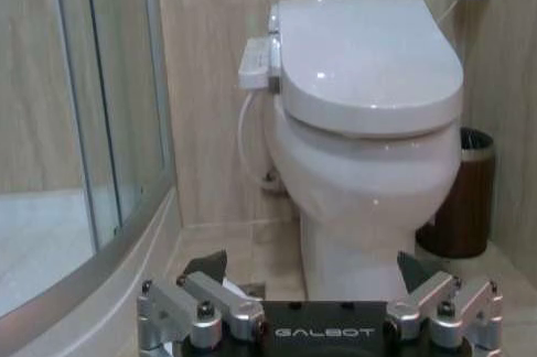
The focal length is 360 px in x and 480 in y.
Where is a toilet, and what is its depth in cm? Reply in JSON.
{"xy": [363, 101], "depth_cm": 59.5}
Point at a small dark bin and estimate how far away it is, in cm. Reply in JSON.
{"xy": [459, 234], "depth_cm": 110.2}
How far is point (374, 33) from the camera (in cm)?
79.2
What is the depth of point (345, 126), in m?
0.60
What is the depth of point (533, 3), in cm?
94.5
